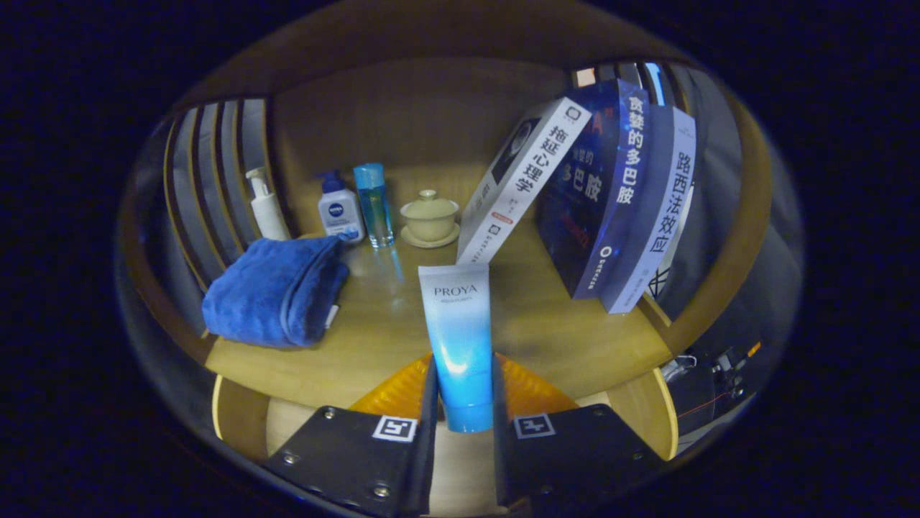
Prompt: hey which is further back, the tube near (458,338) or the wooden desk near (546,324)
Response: The wooden desk.

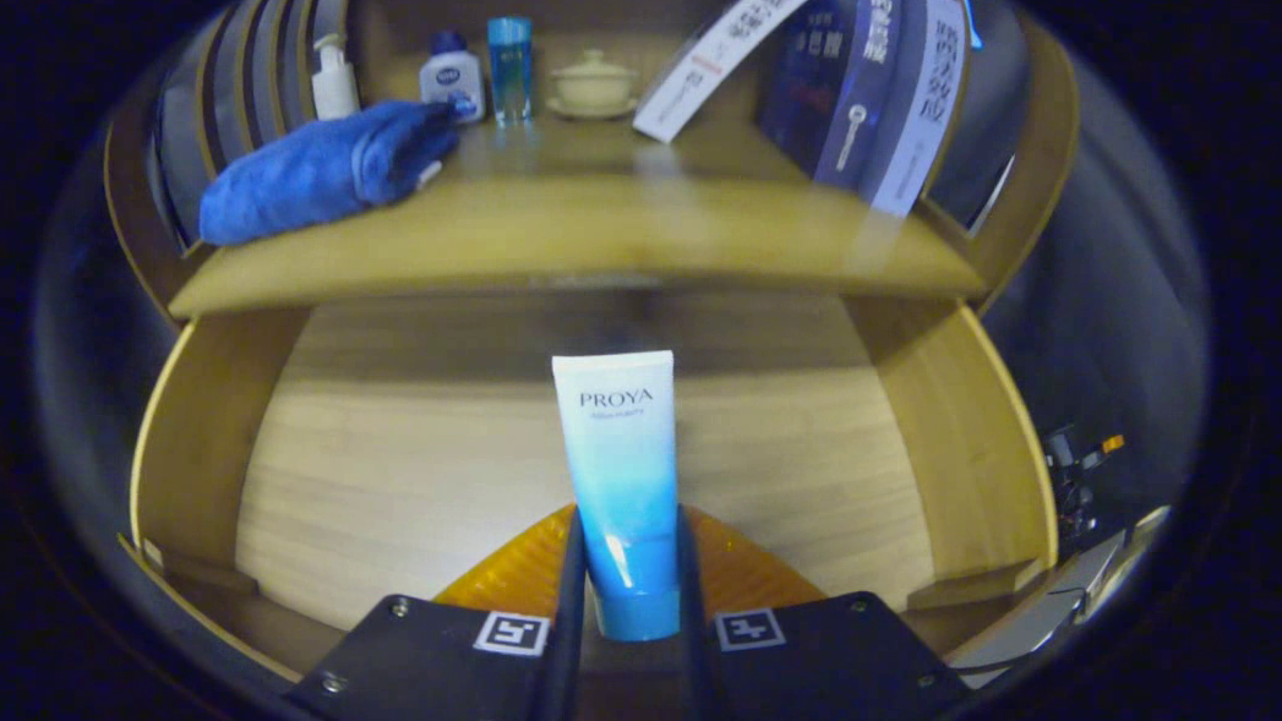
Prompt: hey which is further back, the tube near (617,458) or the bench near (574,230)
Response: The bench.

